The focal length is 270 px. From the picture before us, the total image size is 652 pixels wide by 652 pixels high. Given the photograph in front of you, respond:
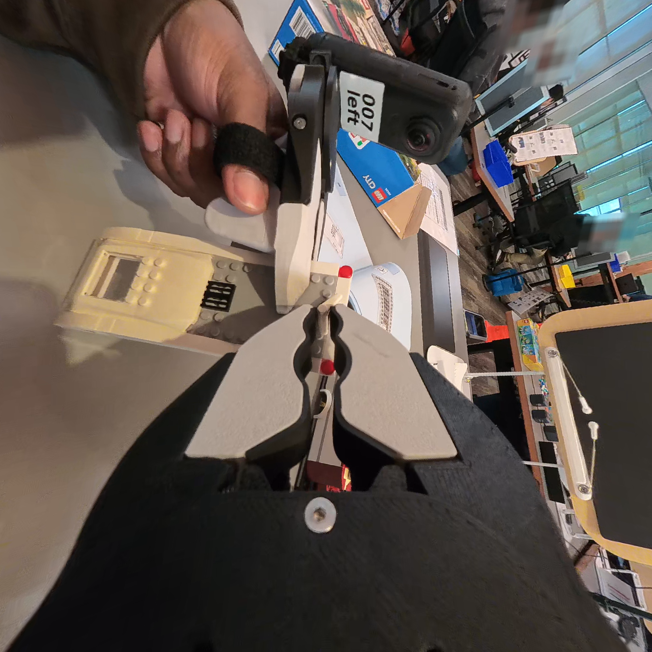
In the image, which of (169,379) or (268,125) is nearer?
(268,125)

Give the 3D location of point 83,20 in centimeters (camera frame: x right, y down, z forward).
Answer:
(-13.7, -17.2, 15.4)

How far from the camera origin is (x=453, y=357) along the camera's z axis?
549mm

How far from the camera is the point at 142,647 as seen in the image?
37mm

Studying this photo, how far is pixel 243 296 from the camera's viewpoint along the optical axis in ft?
0.503

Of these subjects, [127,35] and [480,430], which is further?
[127,35]

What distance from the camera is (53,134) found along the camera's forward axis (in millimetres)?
196

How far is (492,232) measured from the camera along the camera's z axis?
432.1 centimetres

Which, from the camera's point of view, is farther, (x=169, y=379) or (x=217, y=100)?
(x=169, y=379)

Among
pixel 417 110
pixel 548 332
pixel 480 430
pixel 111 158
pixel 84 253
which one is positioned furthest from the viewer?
pixel 548 332

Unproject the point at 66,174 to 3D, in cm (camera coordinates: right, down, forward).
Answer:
(-18.6, -10.8, 19.6)

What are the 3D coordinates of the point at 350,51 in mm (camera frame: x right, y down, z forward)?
(15, -166, 166)

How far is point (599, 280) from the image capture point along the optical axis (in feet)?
15.265

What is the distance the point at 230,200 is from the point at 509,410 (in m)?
1.852

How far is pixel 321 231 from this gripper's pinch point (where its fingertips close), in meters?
0.078

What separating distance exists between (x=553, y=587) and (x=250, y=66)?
21.7 cm

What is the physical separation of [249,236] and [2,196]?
0.555 feet

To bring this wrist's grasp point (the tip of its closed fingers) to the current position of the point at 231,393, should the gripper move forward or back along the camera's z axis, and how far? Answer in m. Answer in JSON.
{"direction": "back", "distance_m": 0.064}

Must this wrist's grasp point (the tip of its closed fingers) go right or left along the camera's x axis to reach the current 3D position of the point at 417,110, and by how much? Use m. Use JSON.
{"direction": "right", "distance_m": 0.057}

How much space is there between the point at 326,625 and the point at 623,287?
6.391m

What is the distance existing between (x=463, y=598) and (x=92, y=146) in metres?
0.317

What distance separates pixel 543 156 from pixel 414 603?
315.1cm

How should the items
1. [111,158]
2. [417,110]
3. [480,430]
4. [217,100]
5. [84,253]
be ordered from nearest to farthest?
[480,430] → [217,100] → [417,110] → [84,253] → [111,158]

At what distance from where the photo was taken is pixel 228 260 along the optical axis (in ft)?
0.517

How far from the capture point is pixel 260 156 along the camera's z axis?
0.437ft

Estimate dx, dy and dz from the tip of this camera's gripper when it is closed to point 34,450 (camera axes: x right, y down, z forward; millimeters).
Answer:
(-168, 80, 14)

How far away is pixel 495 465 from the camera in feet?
0.202
